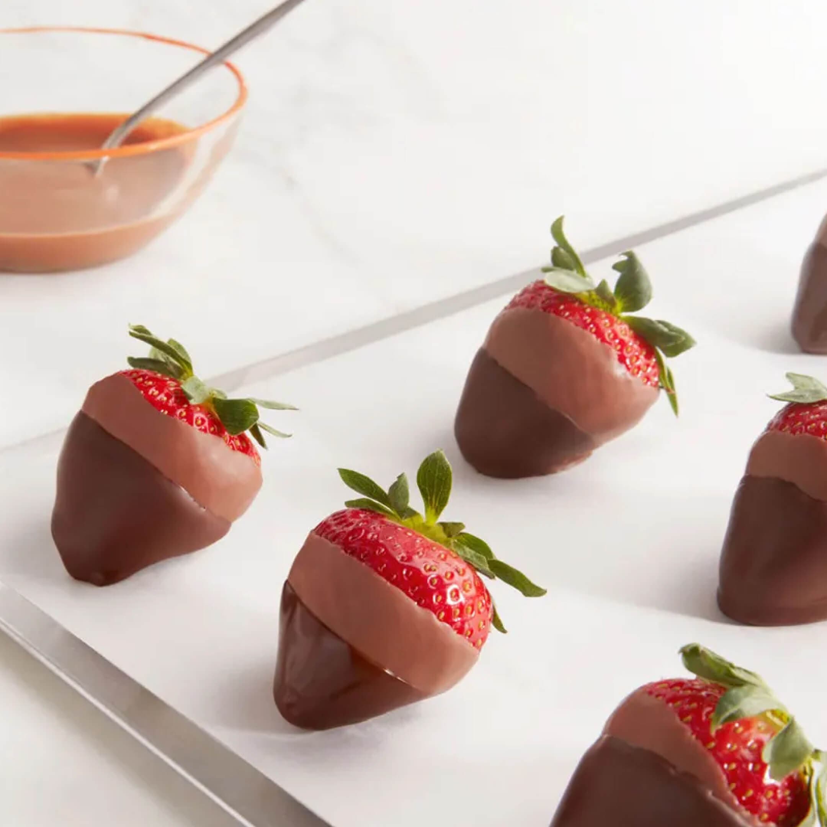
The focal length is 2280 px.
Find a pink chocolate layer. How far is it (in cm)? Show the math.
Position in the image: (379, 618)
Edges: (296, 556), (460, 679)
Apparent size = √((460 - 296)² + (679 - 556)²) = 205 px
True size ≈ 3.8 cm
Distance = focal length × true size / apparent size = 2280 × 3.8 / 205 = 42.3 cm
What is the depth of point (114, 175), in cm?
60.1
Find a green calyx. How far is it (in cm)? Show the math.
Position in the image: (432, 523)
Edges: (339, 469), (541, 596)
Apparent size = √((541 - 339)² + (596 - 469)²) = 239 px
True size ≈ 4.6 cm
Distance = focal length × true size / apparent size = 2280 × 4.6 / 239 = 43.9 cm
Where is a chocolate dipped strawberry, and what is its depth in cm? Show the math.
Position in the image: (385, 605)
Edges: (298, 724), (450, 466)
Apparent size = √((450 - 298)² + (724 - 466)²) = 299 px
True size ≈ 5.6 cm
Distance = focal length × true size / apparent size = 2280 × 5.6 / 299 = 42.7 cm
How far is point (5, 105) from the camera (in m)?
0.69
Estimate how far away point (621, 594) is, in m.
0.48
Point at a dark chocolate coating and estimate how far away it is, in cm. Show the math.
Position in the image: (121, 509)
Edges: (58, 464), (187, 552)
Apparent size = √((187 - 58)² + (552 - 464)²) = 156 px
True size ≈ 3.2 cm
Distance = focal length × true size / apparent size = 2280 × 3.2 / 156 = 46.8 cm
